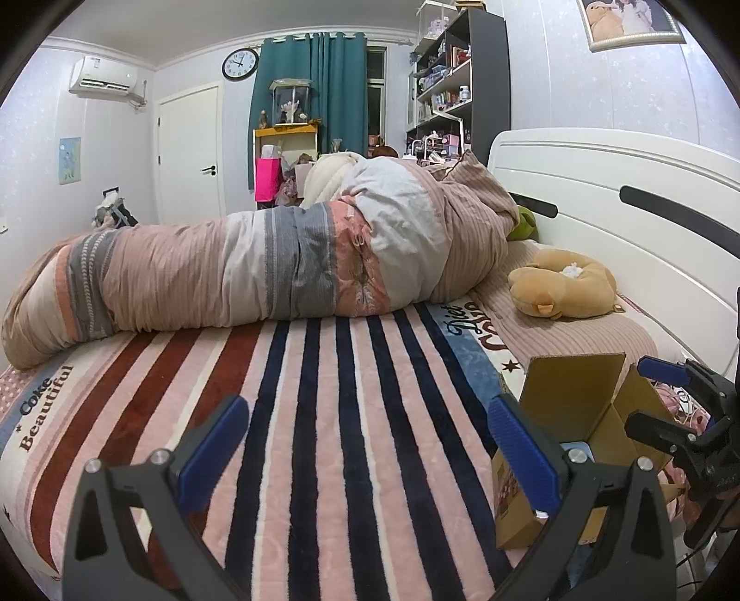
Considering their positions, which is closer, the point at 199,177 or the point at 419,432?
the point at 419,432

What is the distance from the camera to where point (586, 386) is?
0.846ft

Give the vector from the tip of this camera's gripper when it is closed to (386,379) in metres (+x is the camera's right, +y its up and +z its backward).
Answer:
(0.031, -0.084, -0.362)

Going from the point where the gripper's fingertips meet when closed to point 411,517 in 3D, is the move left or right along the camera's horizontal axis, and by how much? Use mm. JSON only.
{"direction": "right", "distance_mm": 49}

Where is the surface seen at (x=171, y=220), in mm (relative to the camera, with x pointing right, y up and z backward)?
(-2374, 1107, -2670)

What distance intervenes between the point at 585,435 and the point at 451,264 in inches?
18.74

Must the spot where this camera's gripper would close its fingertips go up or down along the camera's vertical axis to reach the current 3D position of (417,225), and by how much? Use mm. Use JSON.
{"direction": "up", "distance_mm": 216}

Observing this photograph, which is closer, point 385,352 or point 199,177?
point 385,352

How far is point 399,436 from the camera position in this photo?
0.38 metres

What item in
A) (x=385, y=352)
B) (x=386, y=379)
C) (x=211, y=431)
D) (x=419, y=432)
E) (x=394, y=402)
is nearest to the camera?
(x=211, y=431)

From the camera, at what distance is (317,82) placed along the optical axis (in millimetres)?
2106

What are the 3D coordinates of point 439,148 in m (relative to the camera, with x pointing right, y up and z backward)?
(0.547, 1.290, -1.904)

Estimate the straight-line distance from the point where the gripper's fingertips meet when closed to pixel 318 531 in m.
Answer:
0.25

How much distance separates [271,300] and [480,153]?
1.39 meters

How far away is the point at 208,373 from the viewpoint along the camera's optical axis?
1.551ft

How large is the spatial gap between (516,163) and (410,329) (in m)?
1.04

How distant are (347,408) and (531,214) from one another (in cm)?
91.9

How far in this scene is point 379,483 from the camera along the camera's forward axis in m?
0.31

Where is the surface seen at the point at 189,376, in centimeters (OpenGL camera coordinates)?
(-34.4, -12.2, -45.4)

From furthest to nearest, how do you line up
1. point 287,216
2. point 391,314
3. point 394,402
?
1. point 391,314
2. point 287,216
3. point 394,402

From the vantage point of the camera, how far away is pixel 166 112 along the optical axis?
2.01m

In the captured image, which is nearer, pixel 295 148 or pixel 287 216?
pixel 287 216

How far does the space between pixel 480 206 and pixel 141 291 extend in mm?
814

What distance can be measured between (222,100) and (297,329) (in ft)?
10.31

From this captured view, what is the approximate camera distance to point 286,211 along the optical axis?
64.5 centimetres

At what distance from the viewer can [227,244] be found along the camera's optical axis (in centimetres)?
54.3

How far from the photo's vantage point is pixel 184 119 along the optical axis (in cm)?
212.2
